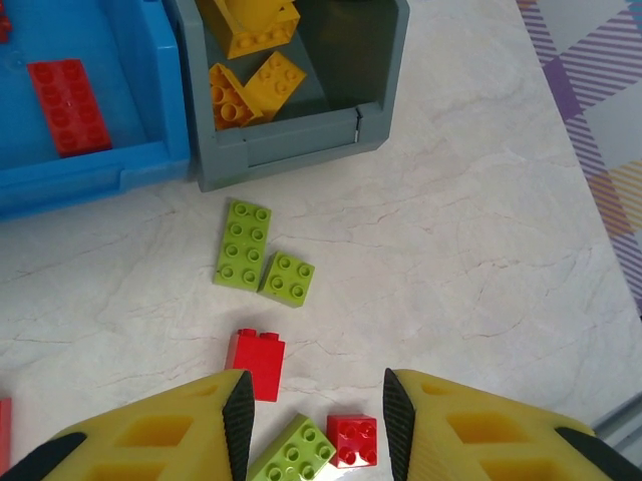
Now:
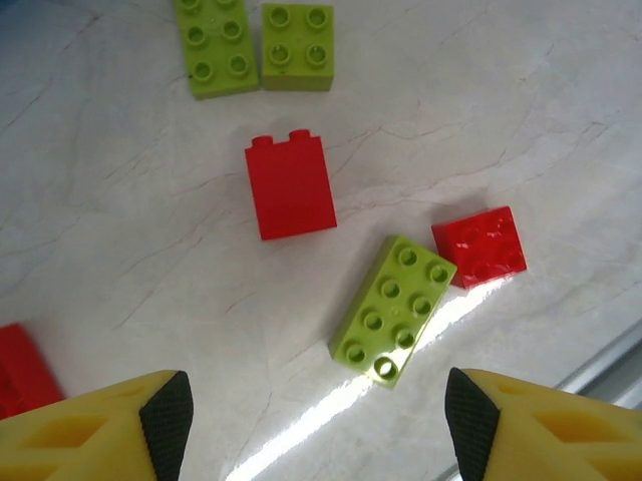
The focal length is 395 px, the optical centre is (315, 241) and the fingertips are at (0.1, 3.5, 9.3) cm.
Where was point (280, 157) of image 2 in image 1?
[256, 347]
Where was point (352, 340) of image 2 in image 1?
out of view
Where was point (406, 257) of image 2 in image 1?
[308, 434]
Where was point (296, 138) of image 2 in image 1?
[270, 338]
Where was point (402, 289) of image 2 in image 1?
[300, 456]
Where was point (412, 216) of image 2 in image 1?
[317, 405]
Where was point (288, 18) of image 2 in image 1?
[289, 266]
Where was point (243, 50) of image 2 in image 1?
[255, 269]
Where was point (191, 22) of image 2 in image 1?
[231, 240]
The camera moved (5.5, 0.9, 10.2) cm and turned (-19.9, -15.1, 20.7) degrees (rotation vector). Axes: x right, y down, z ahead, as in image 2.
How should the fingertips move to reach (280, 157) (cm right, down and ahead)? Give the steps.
In image 1: (256, 347)
Lens distortion: small
Without the rotation = (256, 347) rotated by (19.9, 15.1, -20.7) degrees = (375, 204)
Parallax in x = 375 - 280 = 95 px
Pixels from centre = 375 - 315 = 60 px
Depth = (focal length * move right - pixels from centre * move ahead) / parallax = (395 * 5.5 - 60 * 10.2) / 95 = (2172.5 - 612) / 95 = 1560.5 / 95 = 16.4 cm
Right of the camera = (x - centre x) * depth / focal length = (280 - 315) * 16.4 / 395 = -1.5 cm
Down from the camera = (y - centre y) * depth / focal length = (157 - 241) * 16.4 / 395 = -3.5 cm
Offset = (right, down, depth) - fingertips = (-1.5, -3.5, 16.4) - (0.1, 3.5, 9.3) = (-1.6, -7.0, 7.1) cm
Is that point where the fingertips would close? no
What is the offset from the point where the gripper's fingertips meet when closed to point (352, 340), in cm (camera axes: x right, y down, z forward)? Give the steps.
In image 1: out of view, so can't triangulate
Depth: about 17.5 cm
Right of the camera = (x - centre x) * depth / focal length = (352 - 315) * 17.5 / 395 = 1.6 cm
Down from the camera = (y - centre y) * depth / focal length = (340 - 241) * 17.5 / 395 = 4.4 cm
Offset = (right, down, depth) - fingertips = (1.6, 4.4, 17.5) - (0.1, 3.5, 9.3) = (1.5, 0.9, 8.2) cm
Is that point where the fingertips would close? no
